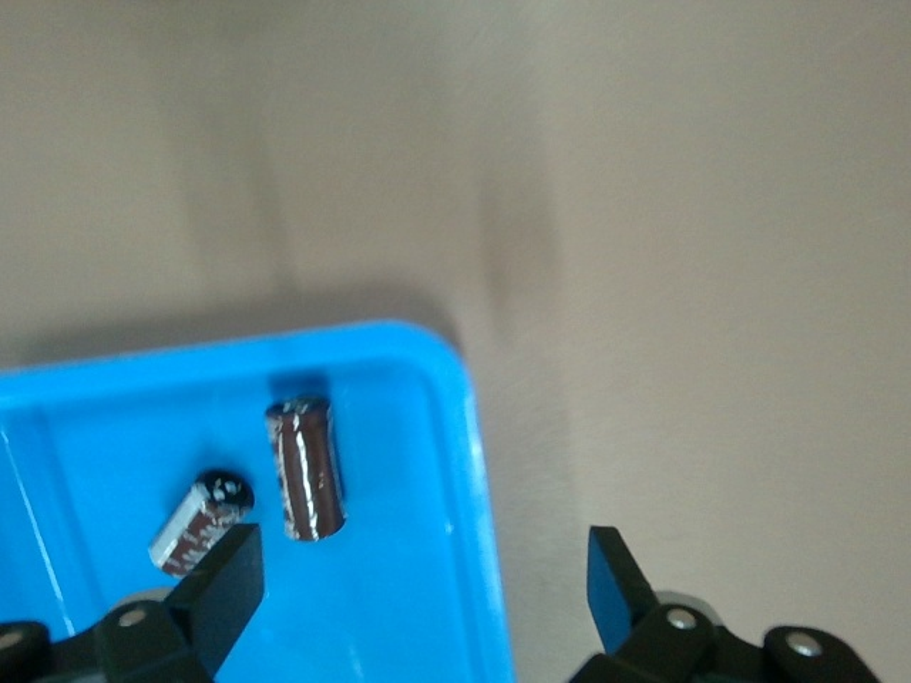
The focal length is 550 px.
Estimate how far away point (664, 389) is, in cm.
25.8
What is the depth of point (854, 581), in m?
0.277
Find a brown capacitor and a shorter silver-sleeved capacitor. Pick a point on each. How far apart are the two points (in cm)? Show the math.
Brown capacitor: at (306, 467), depth ≈ 24.3 cm
Shorter silver-sleeved capacitor: at (201, 522), depth ≈ 26.4 cm
Gap across the image ≈ 6.5 cm
Depth gap = 26.4 − 24.3 = 2.1 cm
Total distance = √(gap across the image² + depth gap²) = √(6.5² + 2.1²) = 6.8 cm
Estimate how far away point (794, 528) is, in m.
0.271
